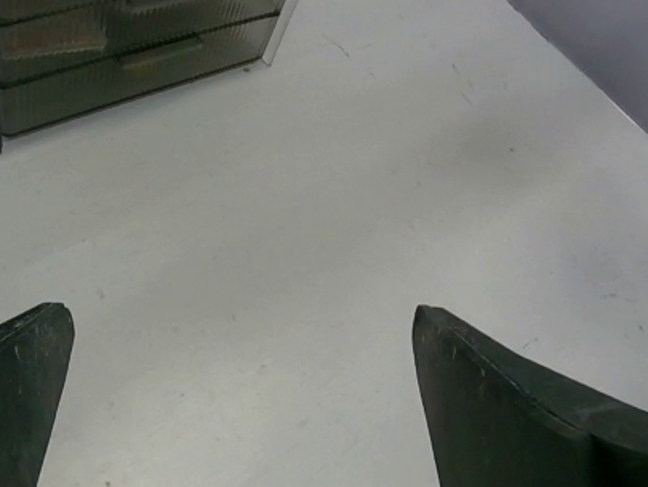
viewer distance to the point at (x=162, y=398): 14.8 inches
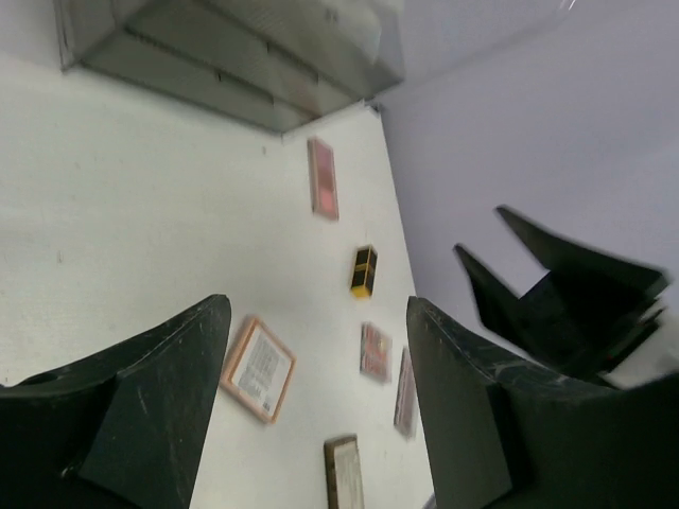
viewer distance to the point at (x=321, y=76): 13.9 inches
